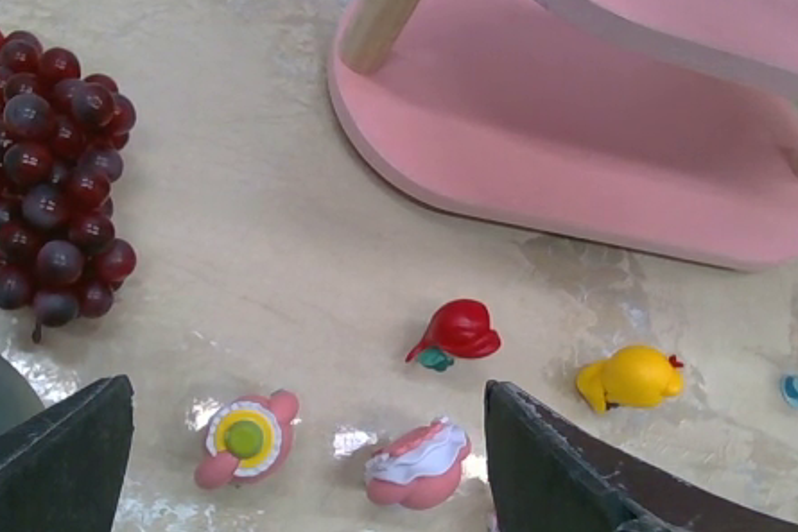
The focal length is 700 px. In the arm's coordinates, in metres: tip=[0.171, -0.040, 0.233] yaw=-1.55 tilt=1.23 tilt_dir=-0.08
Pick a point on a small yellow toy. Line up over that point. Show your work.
Small yellow toy: pixel (637, 378)
Where the gripper would land: (201, 485)
Gap right in the picture ≈ 0.239 m
Gap up in the picture ≈ 0.063 m
Picture right, in the arm's axes = (cos(yaw), sin(yaw)) = (cos(-1.55), sin(-1.55)) = (0.021, -1.000)
Picture up, in the arm's axes = (-sin(yaw), cos(yaw)) = (1.000, 0.021)
Move = gap right * picture right + gap up * picture up = 0.239 * (0.021, -1.000) + 0.063 * (1.000, 0.021) = (0.068, -0.238) m
New position = tip + move = (0.171, -0.040) + (0.068, -0.238) = (0.239, -0.278) m
Distance to move = sqrt(0.068^2 + (-0.238)^2) = 0.248 m
Already lined up (within 0.02 m)? 0.248 >= 0.02, so no
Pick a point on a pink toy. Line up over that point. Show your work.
Pink toy: pixel (413, 473)
Where the gripper would land: (201, 485)
Gap right in the picture ≈ 0.096 m
Gap up in the picture ≈ 0.006 m
Picture right, in the arm's axes = (cos(yaw), sin(yaw)) = (cos(-1.55), sin(-1.55)) = (0.021, -1.000)
Picture up, in the arm's axes = (-sin(yaw), cos(yaw)) = (1.000, 0.021)
Move = gap right * picture right + gap up * picture up = 0.096 * (0.021, -1.000) + 0.006 * (1.000, 0.021) = (0.008, -0.096) m
New position = tip + move = (0.171, -0.040) + (0.008, -0.096) = (0.179, -0.136) m
Distance to move = sqrt(0.008^2 + (-0.096)^2) = 0.096 m
Already lined up (within 0.02 m)? 0.096 >= 0.02, so no
